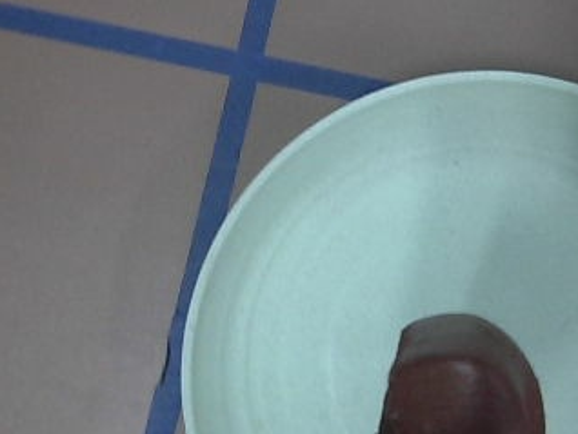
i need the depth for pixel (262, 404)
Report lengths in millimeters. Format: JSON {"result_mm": 294}
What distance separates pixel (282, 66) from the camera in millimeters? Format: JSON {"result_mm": 305}
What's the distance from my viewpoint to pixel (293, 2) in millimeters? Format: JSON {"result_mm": 306}
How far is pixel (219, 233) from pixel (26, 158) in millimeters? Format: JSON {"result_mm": 83}
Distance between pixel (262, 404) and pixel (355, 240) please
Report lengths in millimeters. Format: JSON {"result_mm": 64}
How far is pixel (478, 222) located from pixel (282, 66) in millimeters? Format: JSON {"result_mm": 90}
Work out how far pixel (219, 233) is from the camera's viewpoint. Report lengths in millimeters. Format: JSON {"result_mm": 281}
